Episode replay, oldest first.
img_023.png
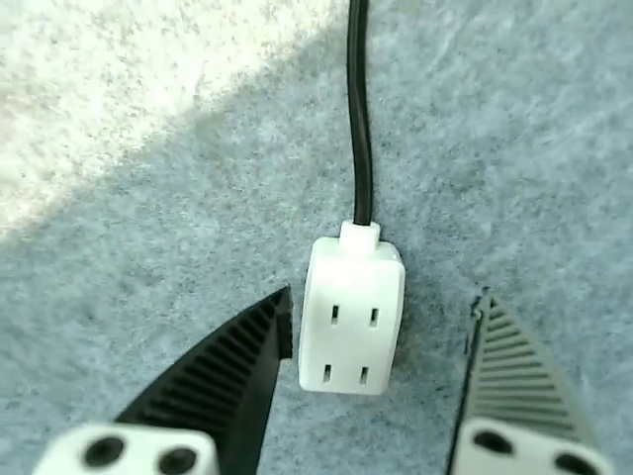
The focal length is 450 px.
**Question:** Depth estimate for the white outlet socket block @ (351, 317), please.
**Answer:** 0.130 meters.

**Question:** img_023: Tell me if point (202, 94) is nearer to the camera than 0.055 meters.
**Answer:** No.

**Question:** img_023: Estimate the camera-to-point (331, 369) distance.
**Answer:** 0.136 meters.

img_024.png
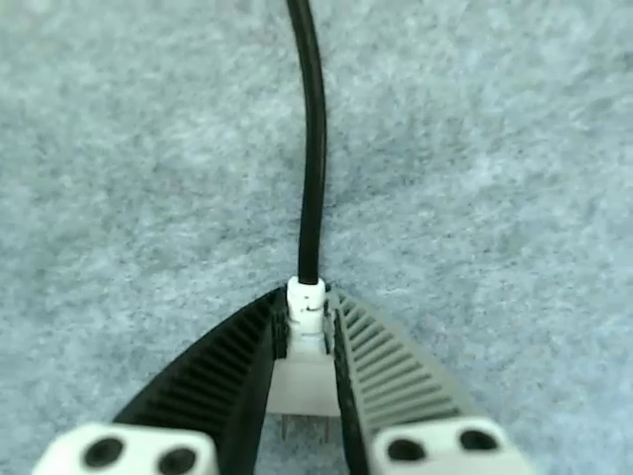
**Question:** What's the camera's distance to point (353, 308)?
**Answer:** 0.119 meters.

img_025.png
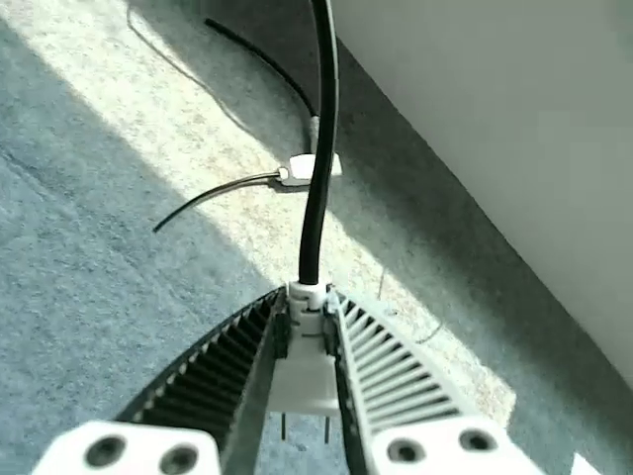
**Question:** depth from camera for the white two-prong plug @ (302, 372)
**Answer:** 0.131 meters.

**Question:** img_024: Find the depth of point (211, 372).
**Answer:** 0.095 meters.

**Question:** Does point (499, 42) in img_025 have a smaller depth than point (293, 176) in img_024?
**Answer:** No.

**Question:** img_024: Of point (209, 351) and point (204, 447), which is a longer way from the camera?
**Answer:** Point (209, 351).

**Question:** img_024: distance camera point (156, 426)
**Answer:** 0.080 meters.

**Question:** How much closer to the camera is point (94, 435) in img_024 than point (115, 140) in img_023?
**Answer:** 0.054 meters.

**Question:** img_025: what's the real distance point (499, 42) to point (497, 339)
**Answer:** 0.321 meters.

